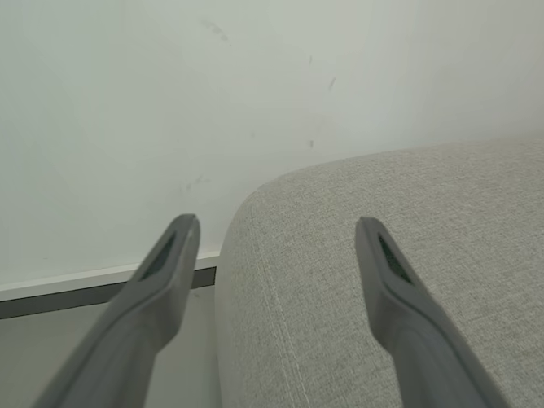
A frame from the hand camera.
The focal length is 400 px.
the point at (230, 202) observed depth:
641 mm.
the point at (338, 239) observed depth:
270 mm.
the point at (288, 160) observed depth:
622 mm.
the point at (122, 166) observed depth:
575 mm.
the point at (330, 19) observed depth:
523 mm.
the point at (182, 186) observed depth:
611 mm.
